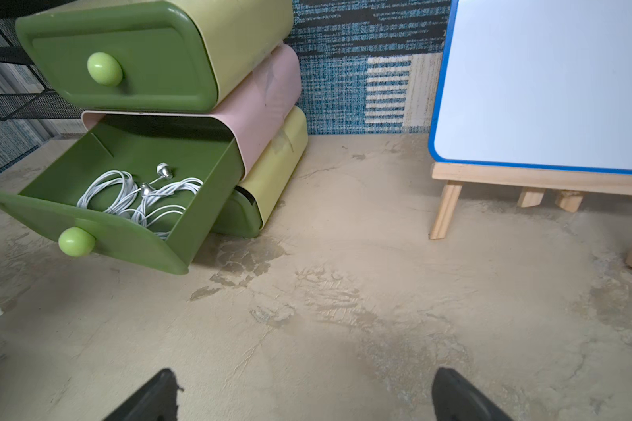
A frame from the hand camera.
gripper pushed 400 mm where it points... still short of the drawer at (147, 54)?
No

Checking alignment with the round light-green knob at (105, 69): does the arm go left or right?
That's left.

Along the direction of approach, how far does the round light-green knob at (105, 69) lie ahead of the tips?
0.199 m more.

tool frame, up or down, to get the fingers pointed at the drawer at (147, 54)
To aim directly at the drawer at (147, 54), the end effector must shift, in its own frame, up.

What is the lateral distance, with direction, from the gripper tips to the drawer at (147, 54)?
Maybe 0.133 m to the left.

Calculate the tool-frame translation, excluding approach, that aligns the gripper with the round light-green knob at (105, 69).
It's 0.175 m to the left and 0.103 m up.

